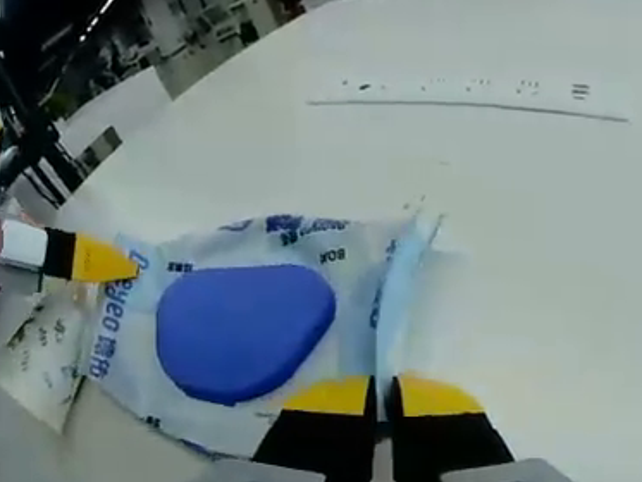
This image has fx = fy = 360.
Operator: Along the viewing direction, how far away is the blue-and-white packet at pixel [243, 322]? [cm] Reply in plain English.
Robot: The blue-and-white packet at pixel [243, 322] appears at a camera distance of 16.7 centimetres.
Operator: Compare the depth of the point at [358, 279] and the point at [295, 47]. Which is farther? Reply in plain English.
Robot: Comparing how far the point at [358, 279] and the point at [295, 47] are from the camera, the farther is the point at [295, 47].
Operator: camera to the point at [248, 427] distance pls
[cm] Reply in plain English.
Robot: In this image, the depth of the point at [248, 427] is roughly 13.2 centimetres.
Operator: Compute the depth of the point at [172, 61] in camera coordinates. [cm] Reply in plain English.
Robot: The point at [172, 61] appears at a camera distance of 449.2 centimetres.
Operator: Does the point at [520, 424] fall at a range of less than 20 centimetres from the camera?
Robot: yes
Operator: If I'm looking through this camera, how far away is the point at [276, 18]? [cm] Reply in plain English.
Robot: The depth at the point at [276, 18] is 344.8 centimetres.
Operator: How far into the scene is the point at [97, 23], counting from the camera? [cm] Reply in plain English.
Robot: The estimated depth of the point at [97, 23] from the camera is 400.7 centimetres.
